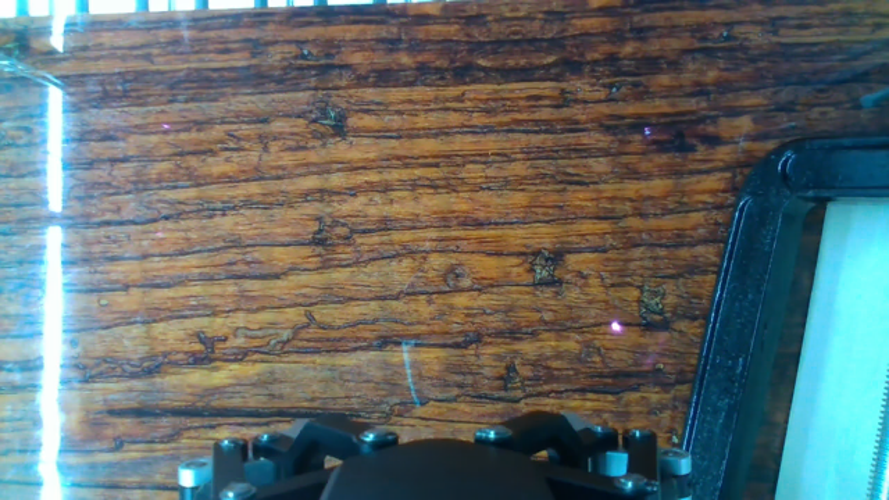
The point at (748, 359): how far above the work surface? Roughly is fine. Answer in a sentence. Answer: Its height is 4 centimeters.
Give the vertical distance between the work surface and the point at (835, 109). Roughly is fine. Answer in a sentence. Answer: It's 0 centimeters up.
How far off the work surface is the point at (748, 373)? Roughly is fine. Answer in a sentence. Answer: It's 4 centimeters up.
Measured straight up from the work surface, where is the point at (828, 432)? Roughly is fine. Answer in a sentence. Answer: It's 5 centimeters up.
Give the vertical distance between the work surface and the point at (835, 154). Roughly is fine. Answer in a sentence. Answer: Its height is 6 centimeters.
